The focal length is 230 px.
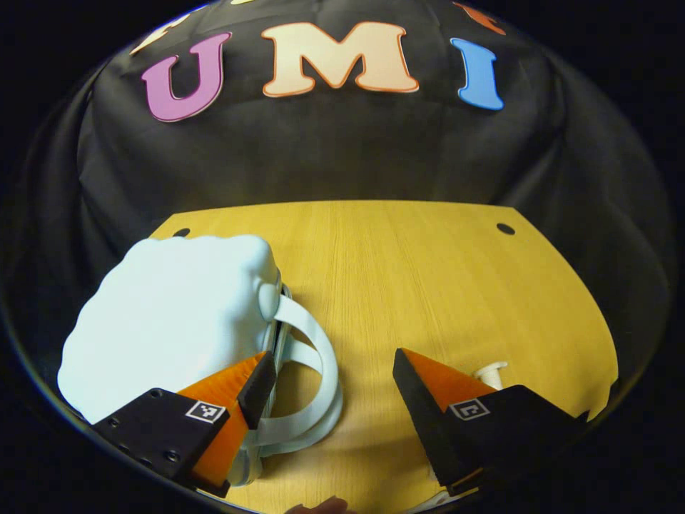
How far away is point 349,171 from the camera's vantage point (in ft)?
1.777

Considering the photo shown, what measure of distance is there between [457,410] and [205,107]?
0.680m

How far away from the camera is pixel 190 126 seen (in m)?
0.391

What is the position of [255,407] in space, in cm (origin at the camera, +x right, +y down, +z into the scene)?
(-4.6, 9.1, 9.0)

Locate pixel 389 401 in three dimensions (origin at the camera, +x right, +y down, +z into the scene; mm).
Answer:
(60, 199, 222)

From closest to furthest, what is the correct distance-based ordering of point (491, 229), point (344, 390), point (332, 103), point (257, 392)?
point (257, 392)
point (344, 390)
point (332, 103)
point (491, 229)

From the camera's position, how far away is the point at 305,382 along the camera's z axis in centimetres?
24.4

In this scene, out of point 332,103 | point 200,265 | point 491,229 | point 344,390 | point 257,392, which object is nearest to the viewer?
point 257,392

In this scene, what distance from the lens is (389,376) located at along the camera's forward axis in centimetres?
25.2

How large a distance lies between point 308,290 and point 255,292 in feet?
0.630

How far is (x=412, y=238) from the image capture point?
19.48 inches

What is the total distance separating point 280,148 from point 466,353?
1.962 ft

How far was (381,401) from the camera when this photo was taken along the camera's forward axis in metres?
0.223

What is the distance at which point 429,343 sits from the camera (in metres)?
0.289

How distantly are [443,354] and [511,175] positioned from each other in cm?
62.2

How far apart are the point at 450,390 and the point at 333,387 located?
0.126 m

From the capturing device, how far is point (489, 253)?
44.9cm

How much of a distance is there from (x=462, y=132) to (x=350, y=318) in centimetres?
58.7

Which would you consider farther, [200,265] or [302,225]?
[302,225]

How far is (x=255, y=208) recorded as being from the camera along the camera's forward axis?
0.623 metres

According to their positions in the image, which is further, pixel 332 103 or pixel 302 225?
pixel 302 225

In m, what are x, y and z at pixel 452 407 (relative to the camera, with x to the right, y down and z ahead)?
(0.047, 0.071, 0.067)

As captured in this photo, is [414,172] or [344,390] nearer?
[344,390]
